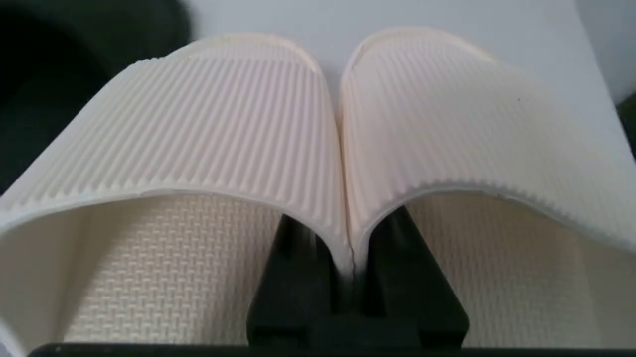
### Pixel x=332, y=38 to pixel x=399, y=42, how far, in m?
0.118

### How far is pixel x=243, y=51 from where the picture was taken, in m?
0.159

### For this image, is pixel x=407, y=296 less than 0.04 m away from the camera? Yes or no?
no

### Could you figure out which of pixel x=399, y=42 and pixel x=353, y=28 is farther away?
pixel x=353, y=28

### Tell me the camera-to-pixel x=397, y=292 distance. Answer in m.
0.070

